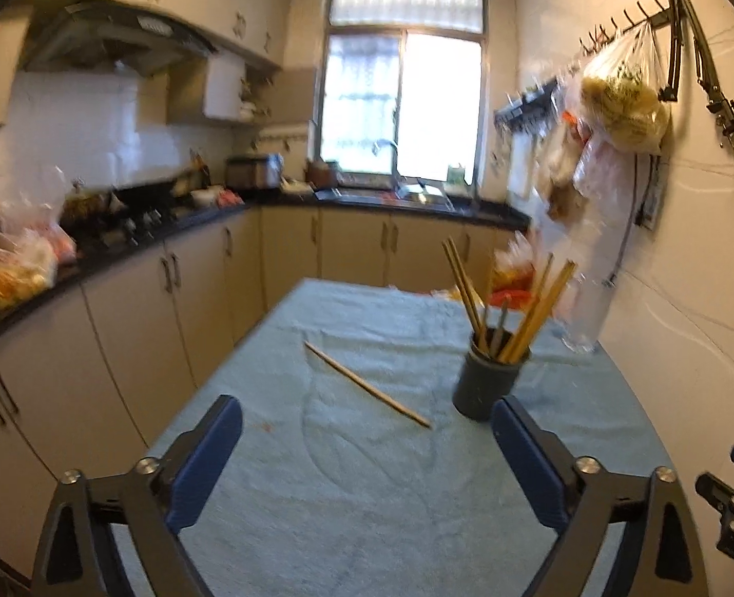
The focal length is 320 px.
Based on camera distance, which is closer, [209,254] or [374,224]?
[209,254]

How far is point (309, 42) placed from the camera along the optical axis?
1.66 metres

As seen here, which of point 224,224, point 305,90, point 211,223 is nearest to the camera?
point 211,223

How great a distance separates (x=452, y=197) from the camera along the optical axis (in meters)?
1.97

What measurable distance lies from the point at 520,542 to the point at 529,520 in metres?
0.03

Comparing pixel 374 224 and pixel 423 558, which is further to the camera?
pixel 374 224

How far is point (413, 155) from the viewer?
2.00 meters

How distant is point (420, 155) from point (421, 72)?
0.64 m

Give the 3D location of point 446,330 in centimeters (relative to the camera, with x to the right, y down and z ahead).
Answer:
(15.0, 6.0, 58.5)

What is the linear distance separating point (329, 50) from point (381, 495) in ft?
8.31

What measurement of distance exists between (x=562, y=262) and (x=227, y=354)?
1.60 m

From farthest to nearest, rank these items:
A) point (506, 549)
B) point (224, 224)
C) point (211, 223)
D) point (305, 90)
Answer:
point (305, 90) > point (224, 224) > point (211, 223) > point (506, 549)

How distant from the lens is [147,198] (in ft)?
3.47

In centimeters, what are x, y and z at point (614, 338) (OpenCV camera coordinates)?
(66.1, 10.0, 65.0)

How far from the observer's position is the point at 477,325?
0.37 m

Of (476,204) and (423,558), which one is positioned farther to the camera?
(476,204)

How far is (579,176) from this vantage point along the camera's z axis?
2.168 ft

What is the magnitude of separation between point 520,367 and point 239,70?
203.3 centimetres

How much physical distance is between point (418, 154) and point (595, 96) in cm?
163.4

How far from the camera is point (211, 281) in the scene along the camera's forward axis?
1300 millimetres

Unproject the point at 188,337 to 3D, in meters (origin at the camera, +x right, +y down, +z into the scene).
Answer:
(-0.751, 0.159, 1.168)

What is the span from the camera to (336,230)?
1627 mm

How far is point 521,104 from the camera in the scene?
117.7cm
